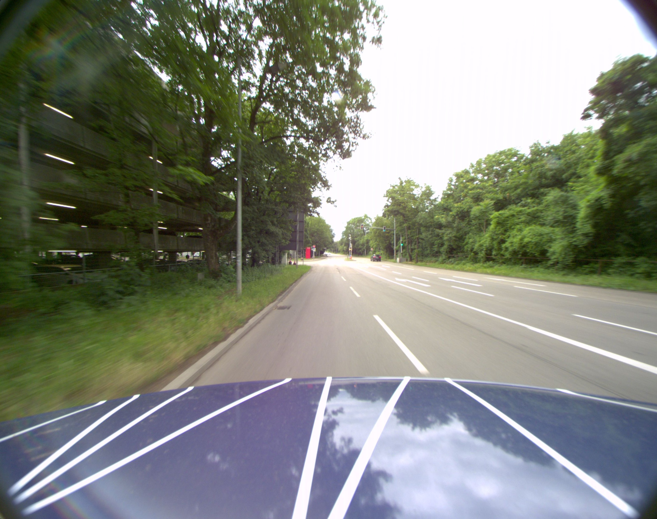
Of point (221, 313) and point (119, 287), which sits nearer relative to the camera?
point (221, 313)

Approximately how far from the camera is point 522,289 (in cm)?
1027

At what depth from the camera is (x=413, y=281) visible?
14001 mm

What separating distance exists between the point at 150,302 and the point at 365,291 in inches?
315

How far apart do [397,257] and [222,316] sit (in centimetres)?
4913

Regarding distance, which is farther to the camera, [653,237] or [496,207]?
[496,207]

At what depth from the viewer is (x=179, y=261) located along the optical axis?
21205 mm

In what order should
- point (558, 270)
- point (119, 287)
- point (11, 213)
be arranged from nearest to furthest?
point (11, 213), point (119, 287), point (558, 270)

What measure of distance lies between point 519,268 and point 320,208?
51.1 feet

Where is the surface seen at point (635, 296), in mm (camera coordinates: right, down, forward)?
(11504, 1305, 8683)

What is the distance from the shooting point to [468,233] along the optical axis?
2638 cm

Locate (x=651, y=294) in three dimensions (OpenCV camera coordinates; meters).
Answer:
(12.65, 1.29, 9.08)

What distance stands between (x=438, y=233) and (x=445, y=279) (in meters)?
21.1

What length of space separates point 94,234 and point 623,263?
29.1 metres

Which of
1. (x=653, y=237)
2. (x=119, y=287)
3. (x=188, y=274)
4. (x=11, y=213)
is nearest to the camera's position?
(x=11, y=213)

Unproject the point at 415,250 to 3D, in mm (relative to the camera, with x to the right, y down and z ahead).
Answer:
(15611, -2118, 42071)

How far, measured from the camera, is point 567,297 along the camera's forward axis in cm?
847

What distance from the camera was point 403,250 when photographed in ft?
161

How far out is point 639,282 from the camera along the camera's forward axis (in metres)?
9.97

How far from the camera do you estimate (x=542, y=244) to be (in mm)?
15850

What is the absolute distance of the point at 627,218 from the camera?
37.2 ft

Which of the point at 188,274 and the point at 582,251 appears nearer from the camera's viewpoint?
the point at 582,251

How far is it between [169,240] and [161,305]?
50.0 ft
